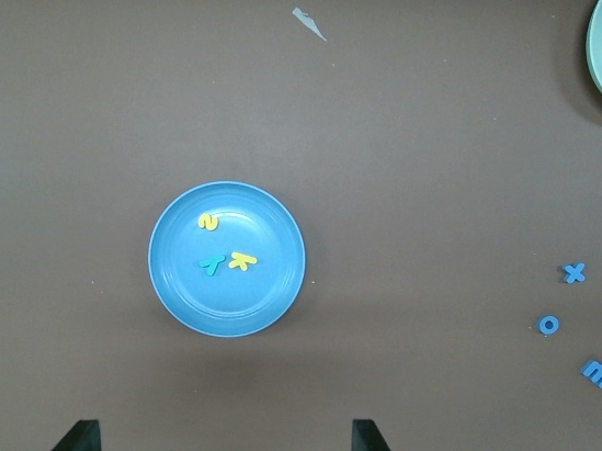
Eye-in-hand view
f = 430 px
forward reach from the fingertips to the blue plate at (230, 308) (centimeters) = 39
